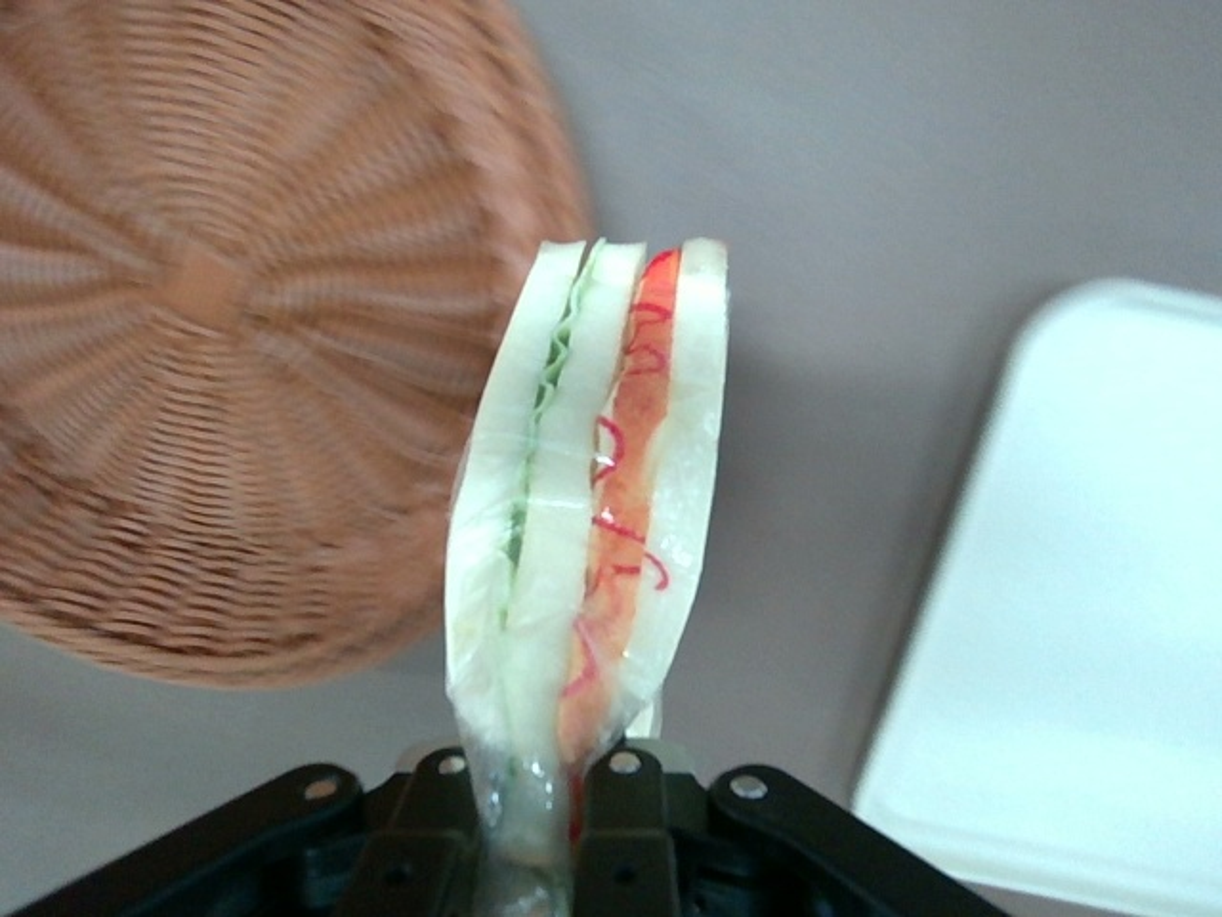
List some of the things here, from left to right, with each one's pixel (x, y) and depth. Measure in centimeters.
brown wicker basket: [264, 264]; 26.9 cm
white plastic tray: [1051, 725]; 32.2 cm

